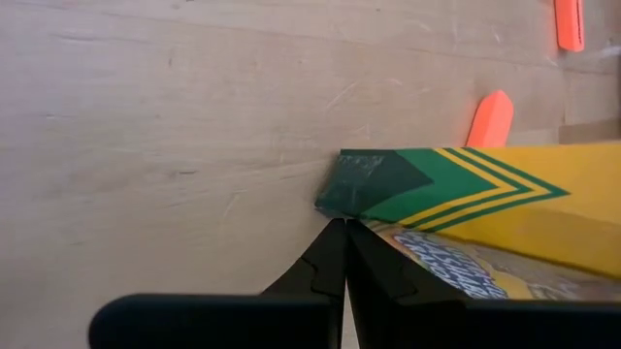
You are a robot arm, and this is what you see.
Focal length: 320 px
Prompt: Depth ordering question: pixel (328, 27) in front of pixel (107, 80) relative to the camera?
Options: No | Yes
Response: No

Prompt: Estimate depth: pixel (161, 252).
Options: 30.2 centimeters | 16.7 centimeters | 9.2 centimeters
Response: 9.2 centimeters

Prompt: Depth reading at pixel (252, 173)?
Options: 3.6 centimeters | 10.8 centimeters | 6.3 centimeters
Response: 10.8 centimeters

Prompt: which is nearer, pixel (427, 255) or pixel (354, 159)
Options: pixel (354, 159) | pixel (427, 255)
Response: pixel (427, 255)

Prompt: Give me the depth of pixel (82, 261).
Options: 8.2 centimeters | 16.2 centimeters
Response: 8.2 centimeters

